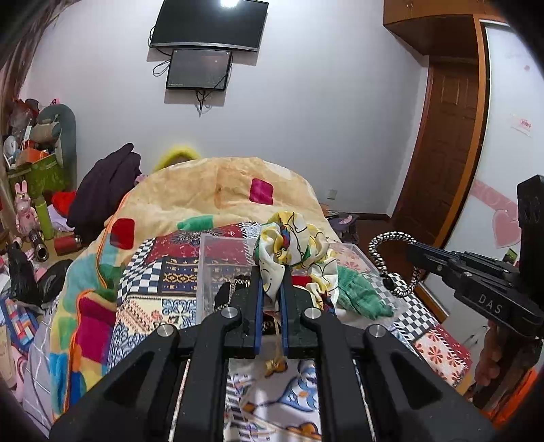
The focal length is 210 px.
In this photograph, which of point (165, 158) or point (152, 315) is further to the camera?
point (165, 158)

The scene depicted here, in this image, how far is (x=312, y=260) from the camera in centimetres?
13.5

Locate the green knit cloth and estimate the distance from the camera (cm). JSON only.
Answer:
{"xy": [359, 299], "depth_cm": 20.2}

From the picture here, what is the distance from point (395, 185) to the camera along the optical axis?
204.0 cm

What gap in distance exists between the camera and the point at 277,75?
1.210 metres

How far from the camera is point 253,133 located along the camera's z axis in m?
1.393

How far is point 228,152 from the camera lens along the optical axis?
1.413 meters

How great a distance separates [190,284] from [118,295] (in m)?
0.125

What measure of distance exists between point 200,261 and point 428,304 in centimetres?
145.0

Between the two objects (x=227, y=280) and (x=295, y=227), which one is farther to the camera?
(x=227, y=280)

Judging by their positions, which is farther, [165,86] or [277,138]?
[277,138]

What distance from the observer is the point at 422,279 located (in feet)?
3.701

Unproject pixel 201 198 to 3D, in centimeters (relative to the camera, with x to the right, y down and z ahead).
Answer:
(-22.1, -6.5, 62.4)

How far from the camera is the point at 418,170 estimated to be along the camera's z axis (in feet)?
5.677

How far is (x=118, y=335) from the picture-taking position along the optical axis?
0.552 ft

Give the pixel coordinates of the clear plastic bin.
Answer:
(221, 258)

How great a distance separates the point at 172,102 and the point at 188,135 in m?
0.269

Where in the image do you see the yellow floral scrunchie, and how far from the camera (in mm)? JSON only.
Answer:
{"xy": [289, 245], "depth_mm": 115}

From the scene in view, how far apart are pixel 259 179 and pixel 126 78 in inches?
49.38

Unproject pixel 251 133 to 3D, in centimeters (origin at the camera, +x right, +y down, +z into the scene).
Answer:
(-14.5, -60.7, 139.0)
